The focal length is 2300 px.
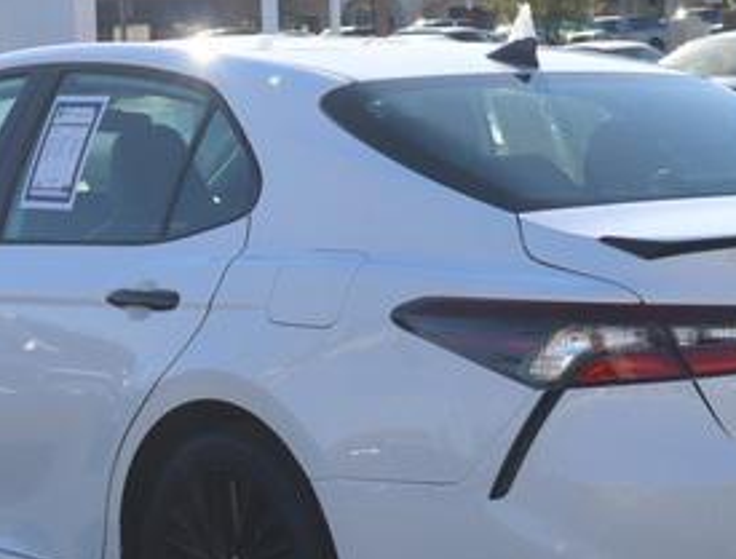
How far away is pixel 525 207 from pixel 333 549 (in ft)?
2.62

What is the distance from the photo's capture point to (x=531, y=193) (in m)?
4.78

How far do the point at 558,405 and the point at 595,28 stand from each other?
68.7 metres

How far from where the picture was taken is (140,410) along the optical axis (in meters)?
5.08

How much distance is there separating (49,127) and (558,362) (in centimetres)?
187

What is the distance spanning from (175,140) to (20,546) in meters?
1.04

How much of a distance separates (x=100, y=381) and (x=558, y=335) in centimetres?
128

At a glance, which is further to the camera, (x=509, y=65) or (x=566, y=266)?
(x=509, y=65)

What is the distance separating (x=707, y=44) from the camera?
56.3 feet

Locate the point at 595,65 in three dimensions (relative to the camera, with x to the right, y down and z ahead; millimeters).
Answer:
(571, -536, 5822)

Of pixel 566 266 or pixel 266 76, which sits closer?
pixel 566 266

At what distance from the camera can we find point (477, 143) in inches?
198

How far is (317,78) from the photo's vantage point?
17.2 ft

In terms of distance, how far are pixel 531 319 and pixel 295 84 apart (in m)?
1.10

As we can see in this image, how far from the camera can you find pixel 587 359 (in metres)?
4.30

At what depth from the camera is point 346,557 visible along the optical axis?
15.1 ft

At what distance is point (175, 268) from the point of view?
5.10 metres

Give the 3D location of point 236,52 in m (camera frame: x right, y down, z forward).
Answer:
(-0.31, -0.54, 5.48)

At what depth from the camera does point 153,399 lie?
5.04 m

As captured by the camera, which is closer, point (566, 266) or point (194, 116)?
point (566, 266)

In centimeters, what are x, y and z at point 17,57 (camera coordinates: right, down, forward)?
(-90, -57, 597)
